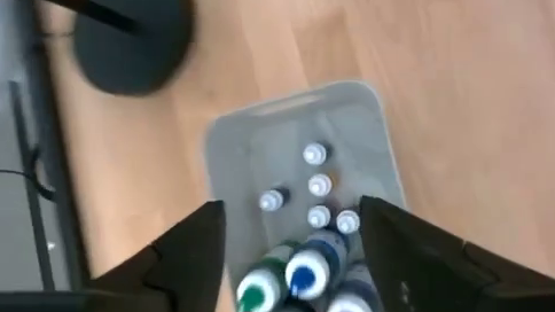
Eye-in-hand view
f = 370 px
Depth of the spot at pixel (530, 127) from the viewer?
Answer: That's 284 mm.
Depth of the grey tray at (229, 145) from the viewer?
Answer: That's 308 mm.
Depth of the spot at pixel (153, 297) from the viewer?
Answer: That's 54 mm.
Depth of the spot at pixel (288, 41) from the viewer?
Answer: That's 338 mm.
Depth of the spot at pixel (492, 164) from the viewer?
Answer: That's 293 mm.
Depth of the spot at pixel (399, 118) from the viewer?
Answer: That's 312 mm.
How far is it from the grey tray at (229, 145) over to the spot at pixel (153, 297)?
Answer: Around 256 mm.
Camera-to-spot at pixel (447, 51) range?
Answer: 299 mm.
